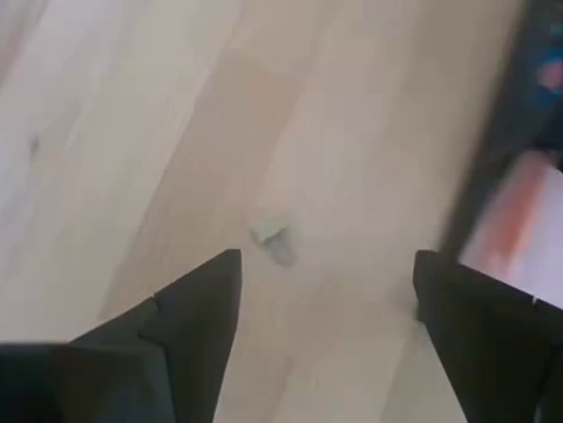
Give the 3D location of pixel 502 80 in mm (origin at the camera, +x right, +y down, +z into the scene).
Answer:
(118, -70, 201)

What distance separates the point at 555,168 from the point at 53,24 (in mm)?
256

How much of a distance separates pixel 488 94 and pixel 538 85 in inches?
0.90

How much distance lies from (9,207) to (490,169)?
22.9 centimetres

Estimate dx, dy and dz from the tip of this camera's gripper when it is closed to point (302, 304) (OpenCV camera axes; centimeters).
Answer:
(-0.3, 2.5, 6.8)

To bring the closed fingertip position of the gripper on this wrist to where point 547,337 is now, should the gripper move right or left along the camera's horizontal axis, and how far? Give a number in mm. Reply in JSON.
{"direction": "right", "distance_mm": 29}

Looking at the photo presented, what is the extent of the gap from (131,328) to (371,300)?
0.13 meters

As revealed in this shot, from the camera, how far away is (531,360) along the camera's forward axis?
6.0 centimetres

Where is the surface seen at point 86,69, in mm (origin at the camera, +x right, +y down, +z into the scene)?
(-96, -70, 190)

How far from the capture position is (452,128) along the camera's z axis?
0.641 feet

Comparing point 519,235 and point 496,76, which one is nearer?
point 519,235

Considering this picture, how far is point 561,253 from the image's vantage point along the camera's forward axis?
0.17m

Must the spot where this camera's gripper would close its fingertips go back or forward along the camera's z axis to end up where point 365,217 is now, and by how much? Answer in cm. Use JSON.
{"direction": "forward", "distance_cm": 7.6}

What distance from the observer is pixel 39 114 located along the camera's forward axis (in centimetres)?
18.5

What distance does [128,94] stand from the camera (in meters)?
0.19

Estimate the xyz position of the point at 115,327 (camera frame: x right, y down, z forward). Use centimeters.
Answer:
(-2.8, 1.9, 6.5)

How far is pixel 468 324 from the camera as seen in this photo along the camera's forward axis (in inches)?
3.03

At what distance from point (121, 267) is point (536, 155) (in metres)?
0.20

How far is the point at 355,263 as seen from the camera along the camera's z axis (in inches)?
7.13

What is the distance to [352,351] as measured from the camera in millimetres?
174

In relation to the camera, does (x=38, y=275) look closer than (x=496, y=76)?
Yes

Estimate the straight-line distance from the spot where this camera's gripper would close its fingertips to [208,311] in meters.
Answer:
0.04

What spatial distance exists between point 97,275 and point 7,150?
0.243 feet

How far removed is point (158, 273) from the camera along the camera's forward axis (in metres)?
0.17
